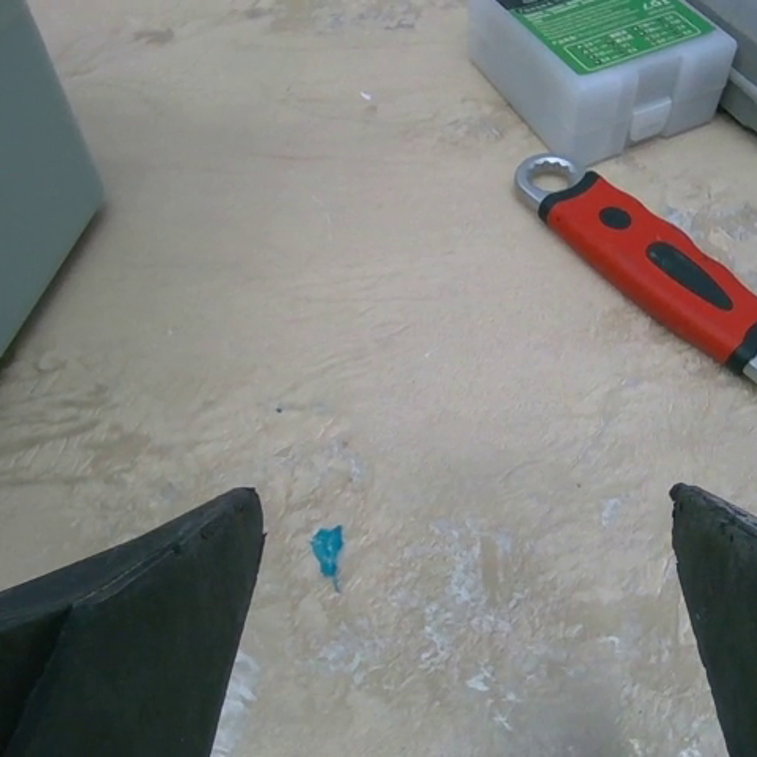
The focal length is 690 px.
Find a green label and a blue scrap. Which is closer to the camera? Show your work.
Green label: at (598, 65), depth ~ 29.0 cm
Blue scrap: at (327, 549), depth ~ 22.0 cm
Comparison: 22.0 < 29.0
Closer: blue scrap
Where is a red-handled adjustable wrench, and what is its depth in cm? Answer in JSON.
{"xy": [740, 324], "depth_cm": 24.8}
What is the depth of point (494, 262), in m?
0.285
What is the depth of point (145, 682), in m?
0.095
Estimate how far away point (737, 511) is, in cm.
12.2
